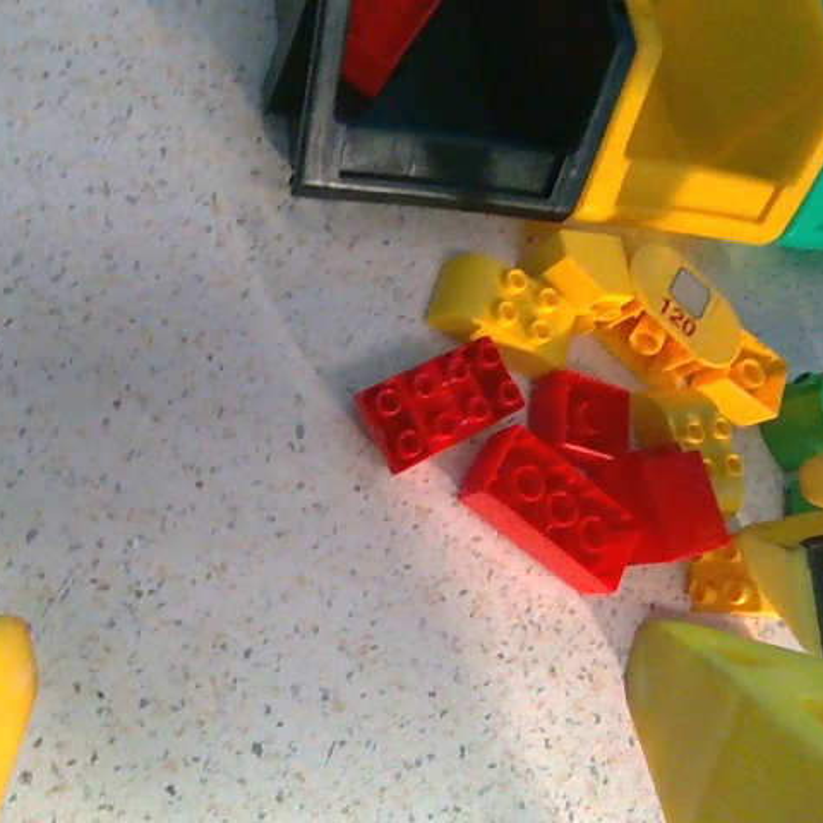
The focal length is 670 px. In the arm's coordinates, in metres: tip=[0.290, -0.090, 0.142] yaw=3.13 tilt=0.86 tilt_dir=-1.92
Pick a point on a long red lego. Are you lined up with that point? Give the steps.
Long red lego: at (664, 484)
Spot straight below the gripper: (181, 641)
Offset right in the picture ≈ 0.171 m
Offset up in the picture ≈ 0.056 m
Picture right, in the arm's axes = (cos(yaw), sin(yaw)) = (cos(3.13), sin(3.13)) = (-1.000, 0.012)
Picture up, in the arm's axes = (-sin(yaw), cos(yaw)) = (-0.012, -1.000)
Move = offset right × picture right + offset up × picture up = 0.171 × (-1.000, 0.012) + 0.056 × (-0.012, -1.000) = (-0.172, -0.054) m
New position = tip + move = (0.290, -0.090) + (-0.172, -0.054) = (0.118, -0.144) m
Length of the move = √((-0.172)² + (-0.054)²) = 0.180 m
Lined up (within 0.02 m)? 0.180 ≥ 0.02, so no
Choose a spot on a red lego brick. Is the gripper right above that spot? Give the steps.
Red lego brick: at (431, 407)
Spot straight below the gripper: (181, 641)
Offset right in the picture ≈ 0.081 m
Offset up in the picture ≈ 0.080 m
Picture right, in the arm's axes = (cos(yaw), sin(yaw)) = (cos(3.13), sin(3.13)) = (-1.000, 0.012)
Picture up, in the arm's axes = (-sin(yaw), cos(yaw)) = (-0.012, -1.000)
Move = offset right × picture right + offset up × picture up = 0.081 × (-1.000, 0.012) + 0.080 × (-0.012, -1.000) = (-0.082, -0.079) m
New position = tip + move = (0.290, -0.090) + (-0.082, -0.079) = (0.208, -0.169) m
Length of the move = √((-0.082)² + (-0.079)²) = 0.114 m
Lined up (within 0.02 m)? 0.114 ≥ 0.02, so no
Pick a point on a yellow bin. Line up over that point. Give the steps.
Yellow bin: at (739, 95)
Spot straight below the gripper: (181, 641)
Offset right in the picture ≈ 0.244 m
Offset up in the picture ≈ 0.252 m
Picture right, in the arm's axes = (cos(yaw), sin(yaw)) = (cos(3.13), sin(3.13)) = (-1.000, 0.012)
Picture up, in the arm's axes = (-sin(yaw), cos(yaw)) = (-0.012, -1.000)
Move = offset right × picture right + offset up × picture up = 0.244 × (-1.000, 0.012) + 0.252 × (-0.012, -1.000) = (-0.247, -0.249) m
New position = tip + move = (0.290, -0.090) + (-0.247, -0.249) = (0.043, -0.339) m
Length of the move = √((-0.247)² + (-0.249)²) = 0.351 m
Lined up to begin with (within 0.02 m)? 0.351 ≥ 0.02, so no
